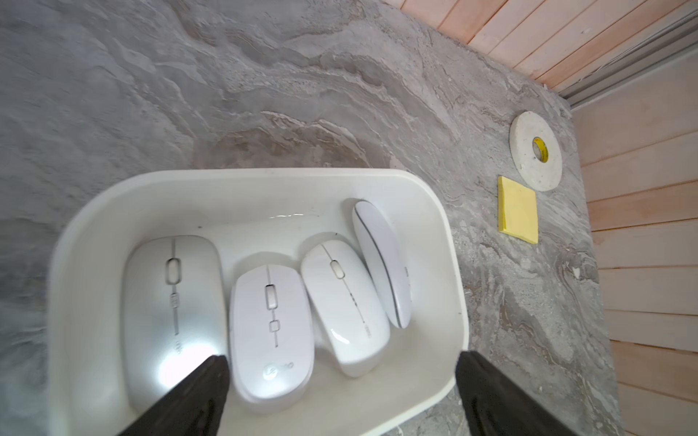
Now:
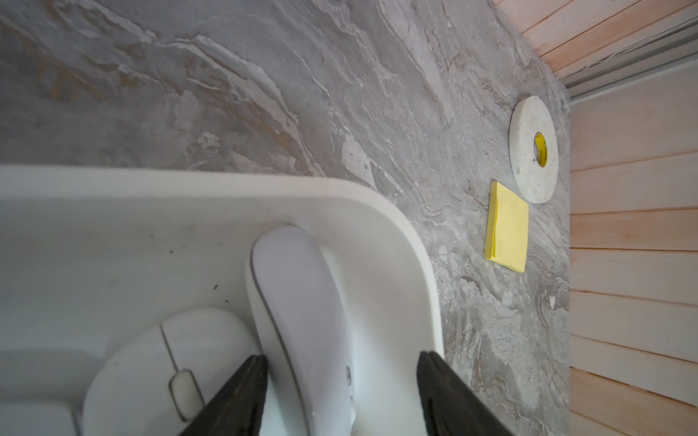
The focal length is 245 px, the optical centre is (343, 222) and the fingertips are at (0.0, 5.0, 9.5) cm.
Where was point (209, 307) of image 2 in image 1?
[337, 240]
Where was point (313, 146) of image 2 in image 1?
[374, 163]
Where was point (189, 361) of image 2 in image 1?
[335, 257]
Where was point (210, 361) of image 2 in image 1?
[343, 258]
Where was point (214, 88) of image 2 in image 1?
[327, 141]
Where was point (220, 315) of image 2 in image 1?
[342, 243]
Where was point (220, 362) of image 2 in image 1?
[346, 260]
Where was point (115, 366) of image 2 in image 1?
[309, 256]
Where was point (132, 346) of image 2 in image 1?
[311, 250]
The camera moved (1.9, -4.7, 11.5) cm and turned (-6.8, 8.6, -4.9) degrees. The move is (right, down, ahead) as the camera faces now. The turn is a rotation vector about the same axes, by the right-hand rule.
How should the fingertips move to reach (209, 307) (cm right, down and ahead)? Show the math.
Same point in image 1: (337, 240)
Lens distortion: small
With the camera's turn undone = (337, 240) rotated by (6.8, -8.6, 4.9) degrees = (300, 209)
Disparity in y = 209 - 307 = -98 px
Pixels from centre = 209 - 222 = -13 px
Depth = (focal length × move down - pixels from centre × move ahead) / disparity = (245 × (-4.7) - (-13) × 11.5) / (-98) = (-1151.5 - (-149.5)) / (-98) = -1002 / (-98) = 10.2 cm
Right of the camera ≈ -5.6 cm
Down from the camera ≈ 3.3 cm
Offset = (right, down, depth) - fingertips = (-5.6, 3.3, 10.2) - (0.0, 5.0, 9.5) = (-5.6, -1.7, 0.7) cm
Between the fingers? no
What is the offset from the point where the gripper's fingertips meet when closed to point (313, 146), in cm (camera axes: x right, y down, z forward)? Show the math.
Same point in image 1: (374, 163)
Lens distortion: small
With the camera's turn undone = (374, 163) rotated by (6.8, -8.6, 4.9) degrees = (344, 133)
Disparity in x = 344 - 313 = 31 px
Pixels from centre = 344 - 343 = 1 px
Depth = (focal length × move right - pixels from centre × move ahead) / disparity = (245 × 1.9 - 1 × 11.5) / 31 = (465.5 - 11.5) / 31 = 454 / 31 = 14.6 cm
Right of the camera ≈ -1.7 cm
Down from the camera ≈ -4.3 cm
Offset = (right, down, depth) - fingertips = (-1.7, -4.3, 14.6) - (0.0, 5.0, 9.5) = (-1.7, -9.3, 5.1) cm
Between the fingers? no
